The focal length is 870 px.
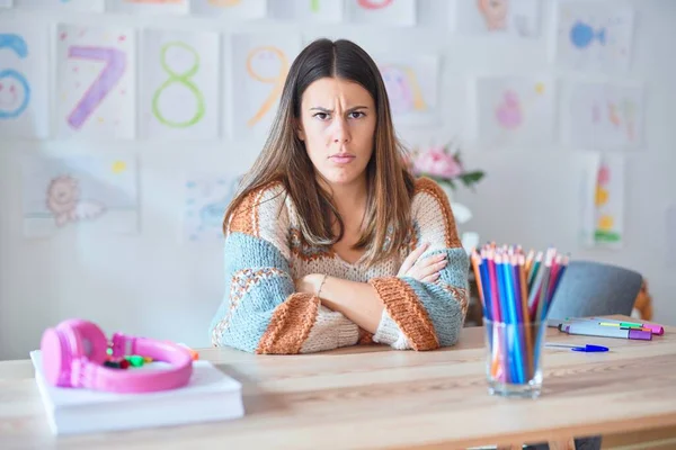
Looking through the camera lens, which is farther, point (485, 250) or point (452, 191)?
point (452, 191)

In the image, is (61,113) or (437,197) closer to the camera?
(437,197)

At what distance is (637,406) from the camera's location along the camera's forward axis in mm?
1062

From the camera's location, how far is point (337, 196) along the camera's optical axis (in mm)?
1792

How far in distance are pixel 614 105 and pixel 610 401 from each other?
2.87 metres

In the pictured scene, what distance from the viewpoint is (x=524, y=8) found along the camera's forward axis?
3.52 m

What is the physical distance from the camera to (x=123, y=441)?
2.89ft

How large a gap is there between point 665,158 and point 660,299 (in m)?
0.64

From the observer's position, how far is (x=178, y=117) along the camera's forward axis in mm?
2951

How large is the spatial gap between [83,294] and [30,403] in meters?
1.88

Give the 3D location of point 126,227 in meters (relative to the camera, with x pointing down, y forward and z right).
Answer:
(0.01, 2.89, -0.70)

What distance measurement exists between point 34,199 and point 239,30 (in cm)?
90

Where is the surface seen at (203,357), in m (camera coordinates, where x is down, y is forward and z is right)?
(0.21, 1.39, -0.21)

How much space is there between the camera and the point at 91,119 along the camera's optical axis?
9.30 feet

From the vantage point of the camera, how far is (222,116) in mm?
3031

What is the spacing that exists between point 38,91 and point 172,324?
0.89m

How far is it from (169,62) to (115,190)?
47 cm

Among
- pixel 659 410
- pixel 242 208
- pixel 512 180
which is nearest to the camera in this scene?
pixel 659 410

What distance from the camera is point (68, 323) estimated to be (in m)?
1.03

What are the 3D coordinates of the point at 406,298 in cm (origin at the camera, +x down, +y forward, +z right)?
(13, 151, 12)

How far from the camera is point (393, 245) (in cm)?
176

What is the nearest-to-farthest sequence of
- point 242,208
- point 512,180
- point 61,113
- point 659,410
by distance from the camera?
point 659,410
point 242,208
point 61,113
point 512,180

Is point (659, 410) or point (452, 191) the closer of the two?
point (659, 410)
